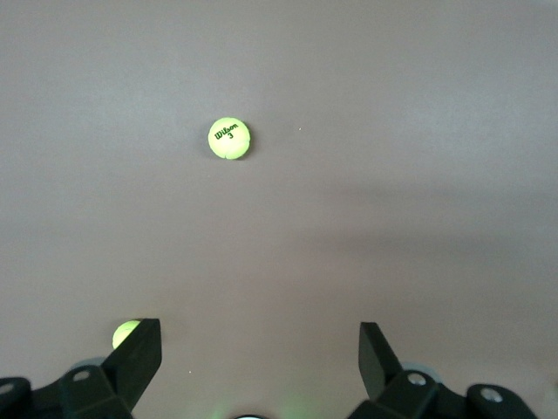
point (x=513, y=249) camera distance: 650mm
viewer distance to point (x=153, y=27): 564mm
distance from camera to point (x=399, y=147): 609mm
